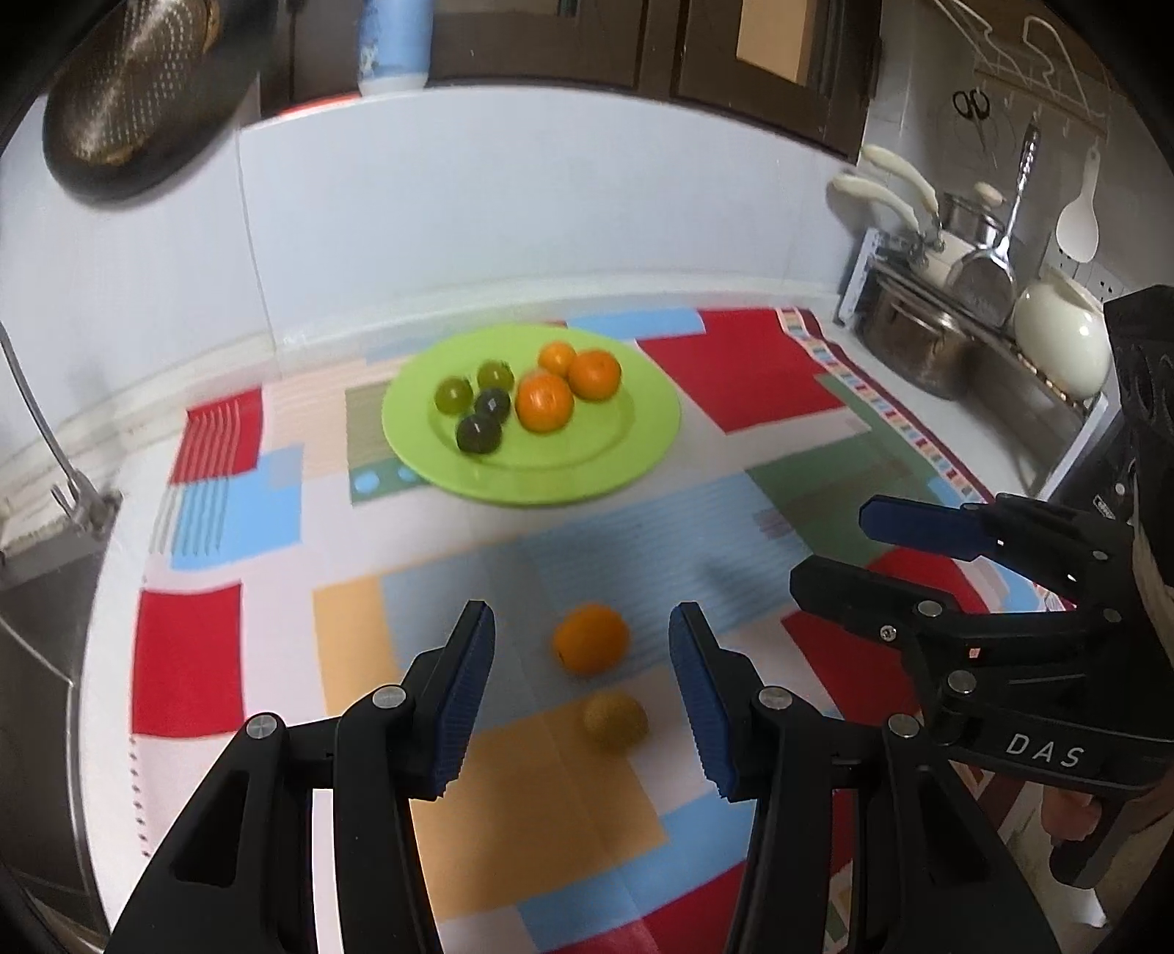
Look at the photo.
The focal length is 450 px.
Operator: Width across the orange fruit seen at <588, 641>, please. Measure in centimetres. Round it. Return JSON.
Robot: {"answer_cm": 3}
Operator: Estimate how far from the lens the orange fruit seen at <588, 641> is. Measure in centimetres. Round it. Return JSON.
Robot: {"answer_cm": 19}
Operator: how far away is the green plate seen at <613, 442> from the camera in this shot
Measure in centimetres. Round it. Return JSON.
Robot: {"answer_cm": 31}
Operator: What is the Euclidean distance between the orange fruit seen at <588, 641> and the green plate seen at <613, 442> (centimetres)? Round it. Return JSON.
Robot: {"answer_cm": 16}
